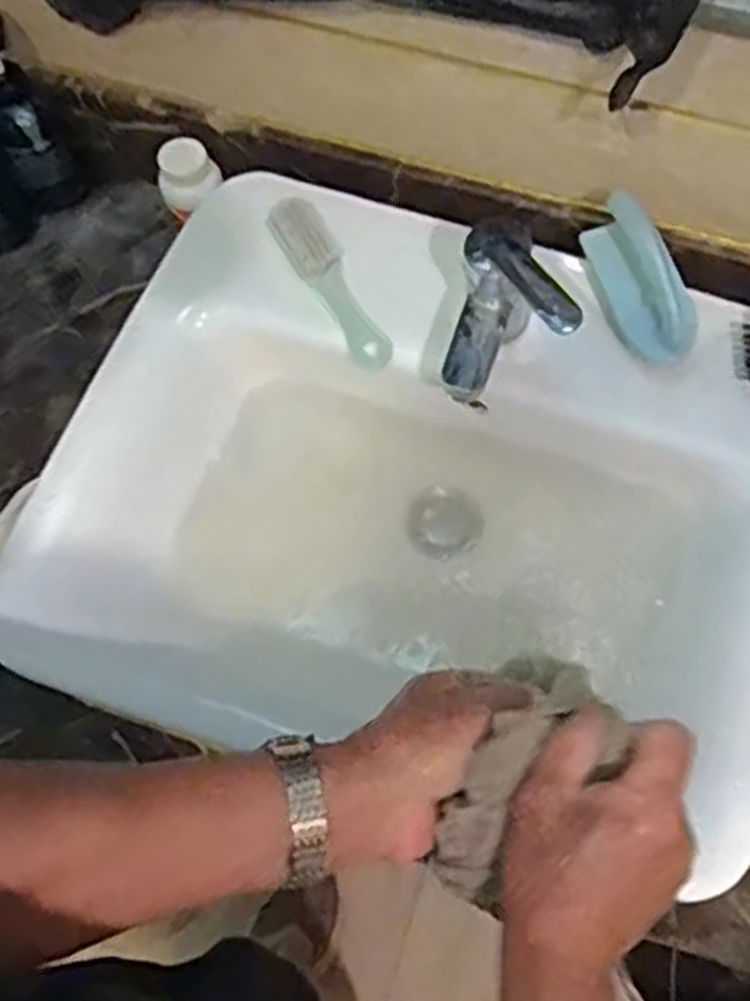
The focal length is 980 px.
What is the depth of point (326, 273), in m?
0.759
